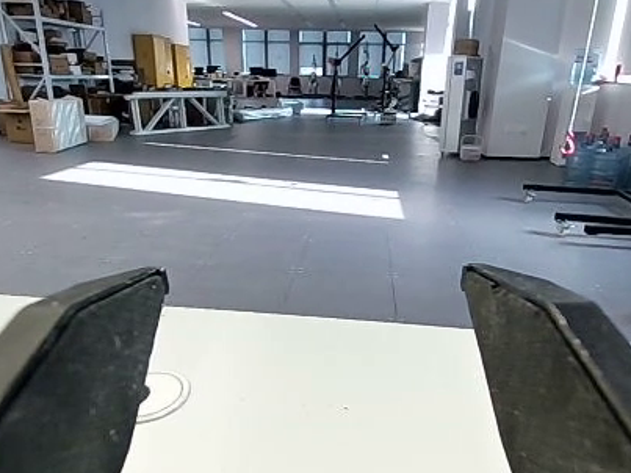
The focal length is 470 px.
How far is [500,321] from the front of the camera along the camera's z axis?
0.281 ft

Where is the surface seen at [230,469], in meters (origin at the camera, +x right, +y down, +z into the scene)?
(-0.050, 0.138, 0.277)

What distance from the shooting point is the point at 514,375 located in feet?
0.262

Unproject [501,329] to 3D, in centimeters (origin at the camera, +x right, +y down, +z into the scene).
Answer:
(3.3, 1.7, 8.6)

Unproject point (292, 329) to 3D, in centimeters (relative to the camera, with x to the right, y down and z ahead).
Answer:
(-2.1, 8.5, 42.7)

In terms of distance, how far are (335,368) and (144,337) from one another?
298mm

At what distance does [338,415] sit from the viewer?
1.060 ft

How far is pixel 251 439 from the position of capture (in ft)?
0.984

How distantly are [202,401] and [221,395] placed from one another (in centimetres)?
1.4

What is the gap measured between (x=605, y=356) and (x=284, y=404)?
0.295 metres

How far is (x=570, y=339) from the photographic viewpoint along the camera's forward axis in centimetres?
6.6

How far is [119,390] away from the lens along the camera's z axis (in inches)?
3.18

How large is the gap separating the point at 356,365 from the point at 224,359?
10.7cm

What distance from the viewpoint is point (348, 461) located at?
0.936 ft

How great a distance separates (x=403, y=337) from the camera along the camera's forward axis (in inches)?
16.54

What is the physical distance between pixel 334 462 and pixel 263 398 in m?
0.075

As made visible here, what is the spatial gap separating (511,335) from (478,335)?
1.8 centimetres

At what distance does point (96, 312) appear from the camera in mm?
73
